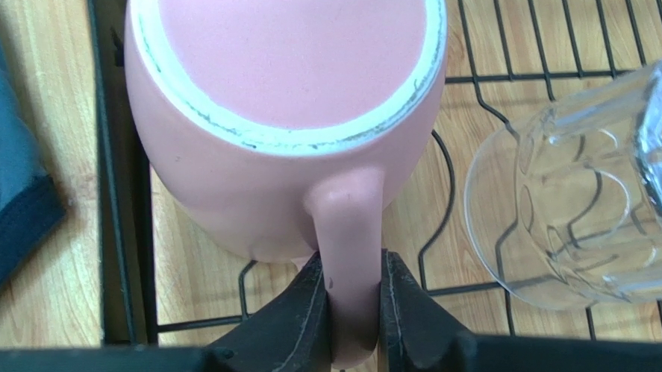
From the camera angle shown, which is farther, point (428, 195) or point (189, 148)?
point (428, 195)

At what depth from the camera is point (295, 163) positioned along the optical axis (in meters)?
0.09

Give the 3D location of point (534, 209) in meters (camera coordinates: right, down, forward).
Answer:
(0.067, 0.008, 0.155)

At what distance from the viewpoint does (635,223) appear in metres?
0.12

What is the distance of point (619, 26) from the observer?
246 mm

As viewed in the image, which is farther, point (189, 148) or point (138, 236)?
point (138, 236)

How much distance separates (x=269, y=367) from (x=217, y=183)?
41 millimetres

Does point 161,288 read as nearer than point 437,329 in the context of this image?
No

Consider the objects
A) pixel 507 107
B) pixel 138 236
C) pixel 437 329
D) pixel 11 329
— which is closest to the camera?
pixel 437 329

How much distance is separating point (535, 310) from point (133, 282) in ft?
0.54

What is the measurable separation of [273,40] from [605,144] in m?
0.10

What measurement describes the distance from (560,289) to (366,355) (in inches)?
4.71

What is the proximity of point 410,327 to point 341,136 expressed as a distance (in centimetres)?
3.6

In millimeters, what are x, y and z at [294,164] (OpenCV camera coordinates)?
(-6, -4, 86)

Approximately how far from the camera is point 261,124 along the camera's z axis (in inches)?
3.32

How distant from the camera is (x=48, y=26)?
21.6 centimetres

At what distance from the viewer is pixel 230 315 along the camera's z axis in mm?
199

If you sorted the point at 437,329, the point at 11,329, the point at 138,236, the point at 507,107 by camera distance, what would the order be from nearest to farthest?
1. the point at 437,329
2. the point at 138,236
3. the point at 11,329
4. the point at 507,107

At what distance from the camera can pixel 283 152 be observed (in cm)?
8.4

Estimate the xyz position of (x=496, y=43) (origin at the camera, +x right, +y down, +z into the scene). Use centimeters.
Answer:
(8.1, -6.9, 23.4)

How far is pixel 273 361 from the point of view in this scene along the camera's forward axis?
0.227ft

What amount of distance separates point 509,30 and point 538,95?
0.125ft

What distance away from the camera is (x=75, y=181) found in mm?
203
